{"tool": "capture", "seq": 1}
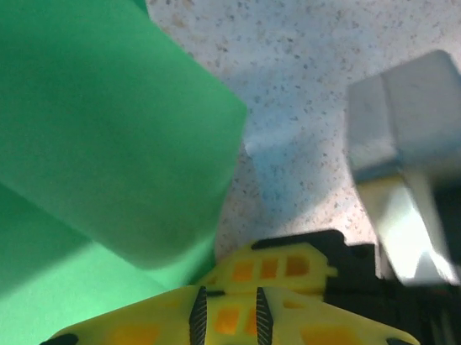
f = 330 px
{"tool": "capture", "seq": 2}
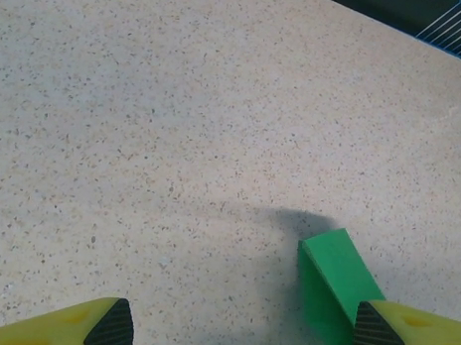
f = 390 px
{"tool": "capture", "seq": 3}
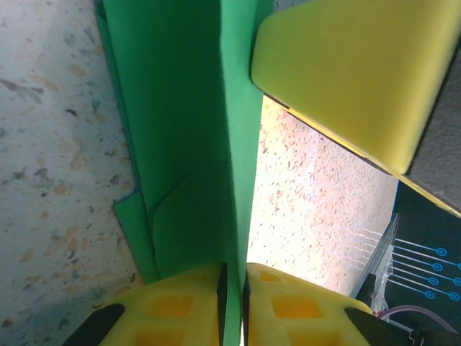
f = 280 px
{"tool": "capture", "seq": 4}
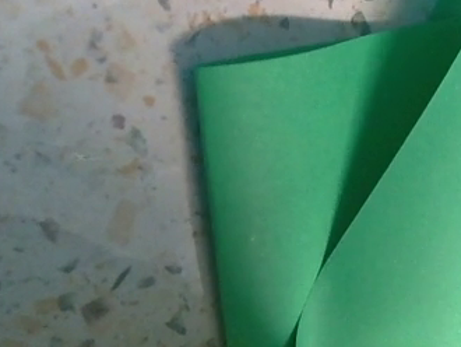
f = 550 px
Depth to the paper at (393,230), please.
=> 0.09 m
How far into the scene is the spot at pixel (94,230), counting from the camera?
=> 0.07 m
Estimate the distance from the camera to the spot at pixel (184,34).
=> 0.07 m
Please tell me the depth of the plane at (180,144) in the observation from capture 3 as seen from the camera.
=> 0.08 m
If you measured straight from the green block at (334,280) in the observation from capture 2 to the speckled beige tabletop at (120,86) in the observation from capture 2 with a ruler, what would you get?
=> 0.28 m
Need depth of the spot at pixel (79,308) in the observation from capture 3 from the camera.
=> 0.07 m
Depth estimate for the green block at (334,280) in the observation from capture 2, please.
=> 0.36 m
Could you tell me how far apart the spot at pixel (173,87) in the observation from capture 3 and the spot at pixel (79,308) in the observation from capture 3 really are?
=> 0.06 m
